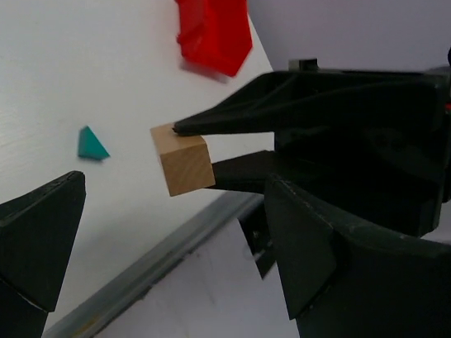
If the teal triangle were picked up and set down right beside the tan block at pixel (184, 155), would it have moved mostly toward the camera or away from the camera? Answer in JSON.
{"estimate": "toward the camera"}

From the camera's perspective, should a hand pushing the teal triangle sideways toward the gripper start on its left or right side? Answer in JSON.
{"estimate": "left"}

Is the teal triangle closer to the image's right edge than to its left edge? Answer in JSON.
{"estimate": "no"}

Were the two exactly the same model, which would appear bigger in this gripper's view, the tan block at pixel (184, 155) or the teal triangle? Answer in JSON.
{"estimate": "the tan block"}

